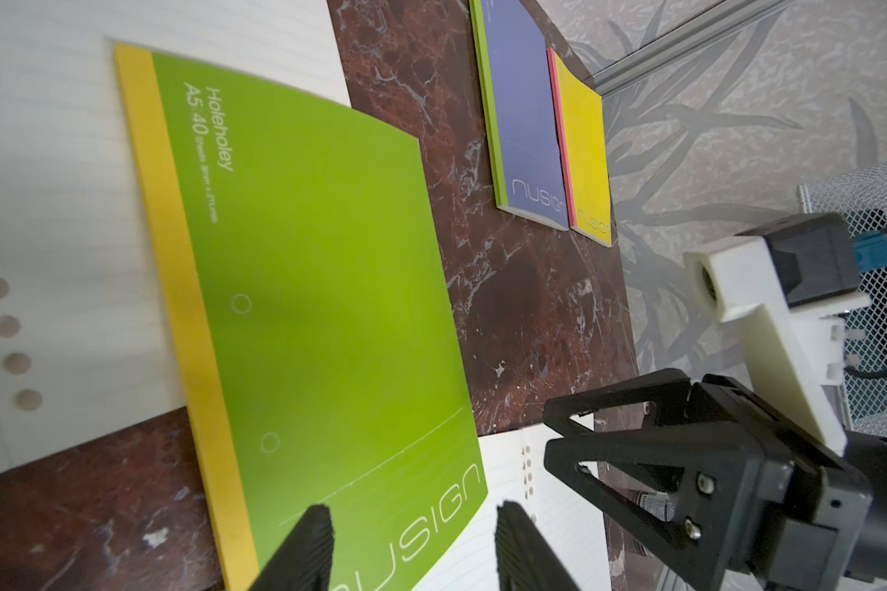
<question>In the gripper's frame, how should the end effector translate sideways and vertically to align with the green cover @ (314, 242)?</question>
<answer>Left: 43 millimetres, up: 44 millimetres.</answer>
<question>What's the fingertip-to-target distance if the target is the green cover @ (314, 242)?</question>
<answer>Roughly 110 millimetres.</answer>
